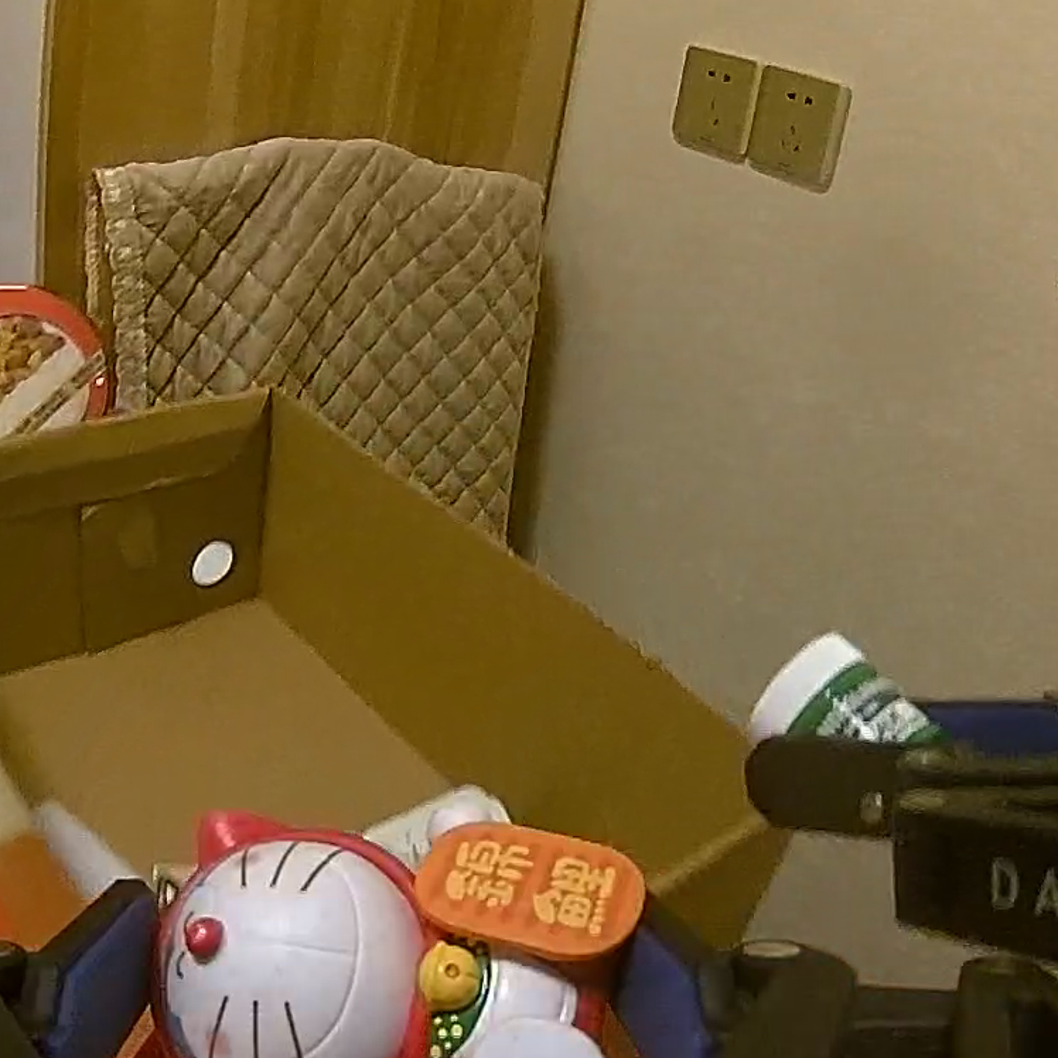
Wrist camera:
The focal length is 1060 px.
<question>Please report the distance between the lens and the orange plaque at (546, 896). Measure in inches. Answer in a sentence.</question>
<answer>The range from the camera to the orange plaque at (546, 896) is 5.1 in.</answer>
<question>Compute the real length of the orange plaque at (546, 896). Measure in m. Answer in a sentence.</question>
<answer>Physically, the orange plaque at (546, 896) is about 0.029 m in length.</answer>
